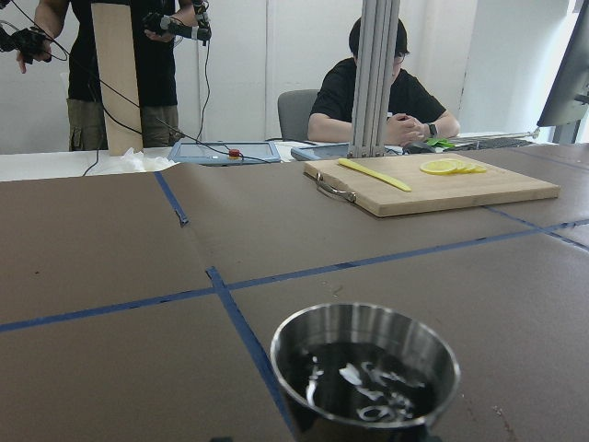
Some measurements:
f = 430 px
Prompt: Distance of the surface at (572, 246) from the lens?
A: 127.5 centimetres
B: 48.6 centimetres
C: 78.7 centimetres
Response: B

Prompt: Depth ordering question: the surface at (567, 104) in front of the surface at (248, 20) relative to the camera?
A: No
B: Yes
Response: B

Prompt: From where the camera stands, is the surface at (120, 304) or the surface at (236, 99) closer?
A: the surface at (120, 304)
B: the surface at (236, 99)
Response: A

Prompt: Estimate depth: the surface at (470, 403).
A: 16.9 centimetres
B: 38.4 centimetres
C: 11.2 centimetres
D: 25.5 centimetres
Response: D

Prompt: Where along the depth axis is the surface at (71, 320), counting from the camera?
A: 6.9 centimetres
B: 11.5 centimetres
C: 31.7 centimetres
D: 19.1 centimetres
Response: C

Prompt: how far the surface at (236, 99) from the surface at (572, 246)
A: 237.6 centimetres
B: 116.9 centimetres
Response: A

